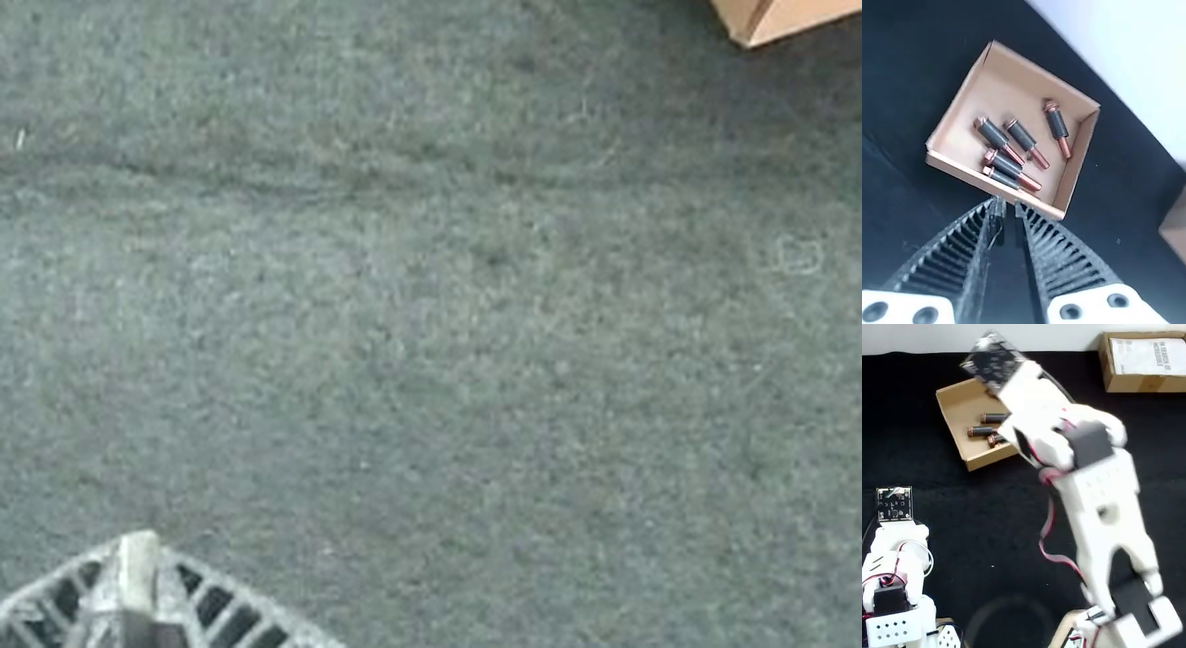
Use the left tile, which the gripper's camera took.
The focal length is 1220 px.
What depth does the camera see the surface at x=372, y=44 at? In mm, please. Its depth is about 225 mm.
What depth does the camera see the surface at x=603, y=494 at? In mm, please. Its depth is about 188 mm.
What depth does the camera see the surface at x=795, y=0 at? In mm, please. Its depth is about 219 mm.
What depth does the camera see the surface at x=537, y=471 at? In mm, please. Its depth is about 189 mm.
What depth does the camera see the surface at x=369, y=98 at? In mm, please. Its depth is about 220 mm.
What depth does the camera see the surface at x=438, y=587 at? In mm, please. Its depth is about 180 mm.
